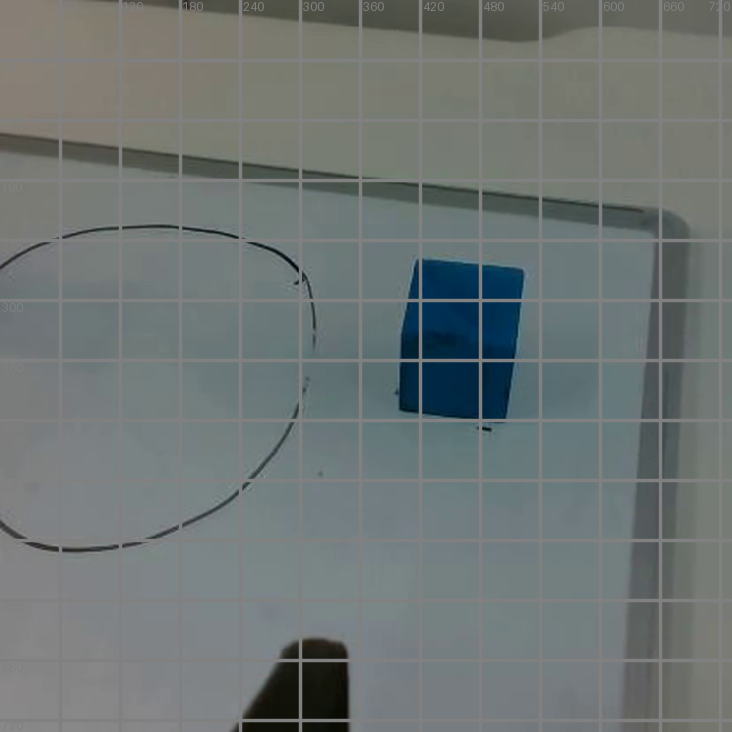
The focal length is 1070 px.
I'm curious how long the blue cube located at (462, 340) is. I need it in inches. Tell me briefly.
Probably 3 in.

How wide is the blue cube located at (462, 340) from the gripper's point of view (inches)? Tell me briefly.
Approximately 2 in.

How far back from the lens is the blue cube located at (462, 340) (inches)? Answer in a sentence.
I'd estimate 18 in.

